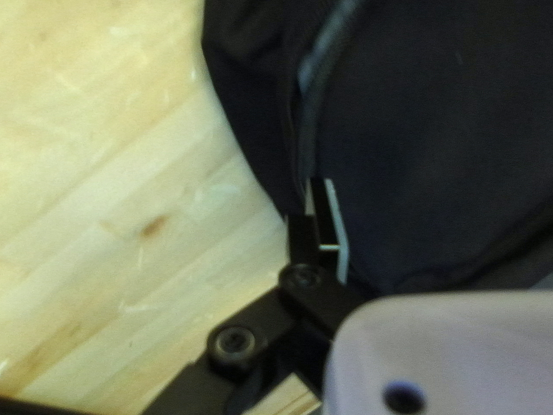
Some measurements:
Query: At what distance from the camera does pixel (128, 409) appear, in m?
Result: 0.450
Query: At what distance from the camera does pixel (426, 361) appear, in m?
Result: 0.070
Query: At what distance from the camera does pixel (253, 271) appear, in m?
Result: 0.385
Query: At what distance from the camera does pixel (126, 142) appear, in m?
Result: 0.260
